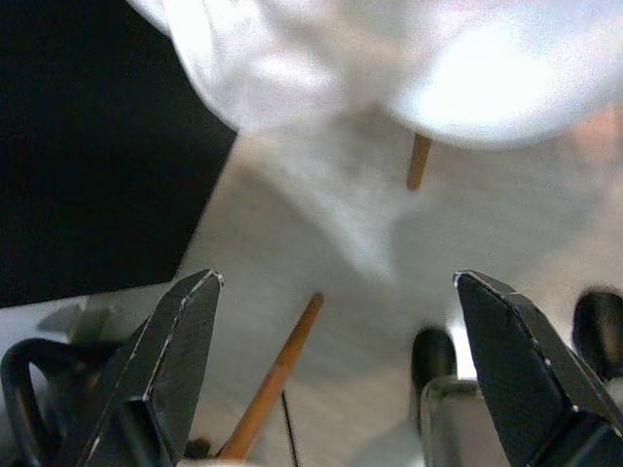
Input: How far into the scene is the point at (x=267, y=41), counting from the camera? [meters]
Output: 0.217 meters
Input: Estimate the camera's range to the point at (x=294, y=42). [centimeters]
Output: 21.3 centimeters
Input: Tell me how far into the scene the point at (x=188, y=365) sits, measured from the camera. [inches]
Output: 3.3 inches
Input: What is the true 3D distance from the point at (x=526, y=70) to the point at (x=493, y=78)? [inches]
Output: 0.7 inches
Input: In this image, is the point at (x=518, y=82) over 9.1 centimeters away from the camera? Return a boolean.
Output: true
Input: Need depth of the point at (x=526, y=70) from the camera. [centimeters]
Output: 21.4 centimeters
